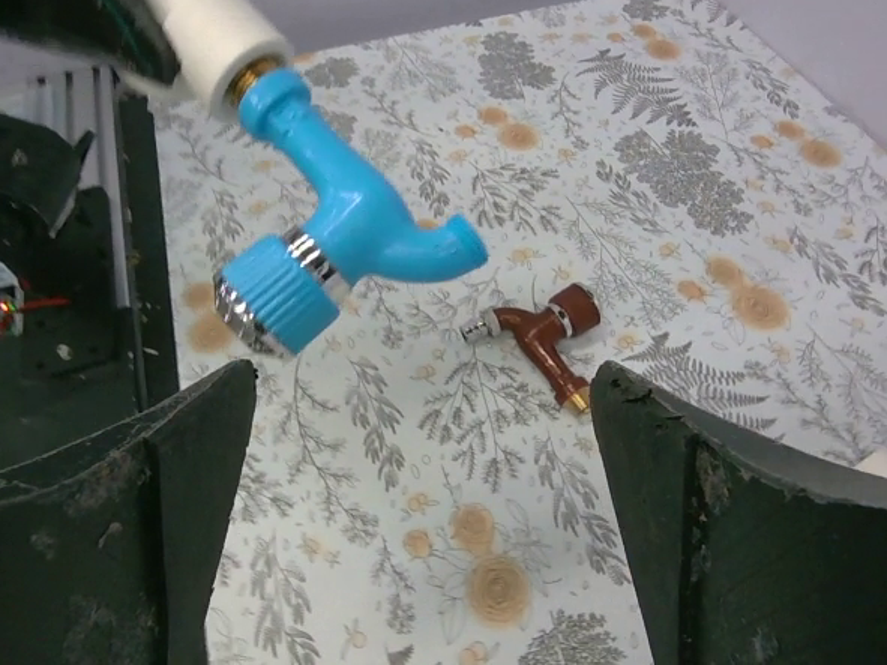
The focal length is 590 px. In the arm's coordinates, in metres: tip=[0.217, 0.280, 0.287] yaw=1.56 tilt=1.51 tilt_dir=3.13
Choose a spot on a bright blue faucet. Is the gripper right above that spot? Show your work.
Bright blue faucet: at (279, 293)
Going straight down, the gripper lands at: (421, 586)
Error right in the picture ~ -0.044 m
Error up in the picture ~ 0.039 m
Picture right, in the arm's axes = (cos(yaw), sin(yaw)) = (cos(1.56), sin(1.56)) = (0.011, 1.000)
Picture up, in the arm's axes = (-sin(yaw), cos(yaw)) = (-1.000, 0.011)
Move = error right * picture right + error up * picture up = -0.044 * (0.011, 1.000) + 0.039 * (-1.000, 0.011) = (-0.039, -0.044) m
New position = tip + move = (0.217, 0.280) + (-0.039, -0.044) = (0.178, 0.236) m
Length of the move = sqrt((-0.039)**2 + (-0.044)**2) = 0.059 m
Lined up (within 0.02 m)? 0.059 >= 0.02, so no
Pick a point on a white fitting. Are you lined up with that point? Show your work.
White fitting: at (216, 33)
Going straight down, the gripper lands at: (421, 586)
Error right in the picture ~ -0.067 m
Error up in the picture ~ 0.111 m
Picture right, in the arm's axes = (cos(yaw), sin(yaw)) = (cos(1.56), sin(1.56)) = (0.011, 1.000)
Picture up, in the arm's axes = (-sin(yaw), cos(yaw)) = (-1.000, 0.011)
Move = error right * picture right + error up * picture up = -0.067 * (0.011, 1.000) + 0.111 * (-1.000, 0.011) = (-0.112, -0.066) m
New position = tip + move = (0.217, 0.280) + (-0.112, -0.066) = (0.105, 0.214) m
Length of the move = sqrt((-0.112)**2 + (-0.066)**2) = 0.130 m
Lined up (within 0.02 m)? 0.130 >= 0.02, so no
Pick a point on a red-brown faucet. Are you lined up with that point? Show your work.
Red-brown faucet: at (571, 312)
Going straight down, the gripper lands at: (421, 586)
Error right in the picture ~ 0.114 m
Error up in the picture ~ 0.183 m
Picture right, in the arm's axes = (cos(yaw), sin(yaw)) = (cos(1.56), sin(1.56)) = (0.011, 1.000)
Picture up, in the arm's axes = (-sin(yaw), cos(yaw)) = (-1.000, 0.011)
Move = error right * picture right + error up * picture up = 0.114 * (0.011, 1.000) + 0.183 * (-1.000, 0.011) = (-0.182, 0.116) m
New position = tip + move = (0.217, 0.280) + (-0.182, 0.116) = (0.035, 0.396) m
Length of the move = sqrt((-0.182)**2 + 0.116**2) = 0.216 m
Lined up (within 0.02 m)? 0.216 >= 0.02, so no
